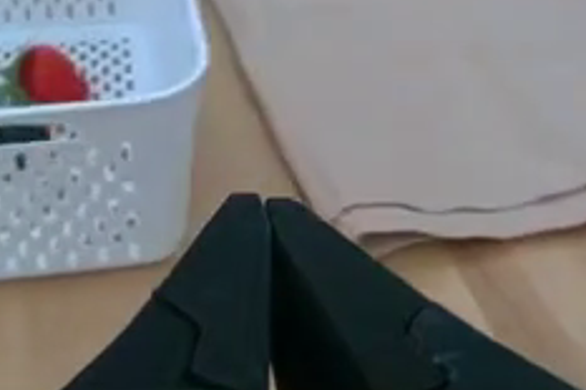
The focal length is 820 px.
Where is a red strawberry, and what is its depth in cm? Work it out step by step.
Pixel: (54, 81)
Endpoints: (16, 74), (81, 74)
Apparent span = 81 - 16 = 65 px
Actual span ≈ 2.8 cm
Depth = focal length · actual span / apparent span = 820 · 2.8 / 65 = 35.3 cm
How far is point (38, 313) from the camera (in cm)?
28.1
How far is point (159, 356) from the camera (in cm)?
6.5
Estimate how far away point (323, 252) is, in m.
0.088
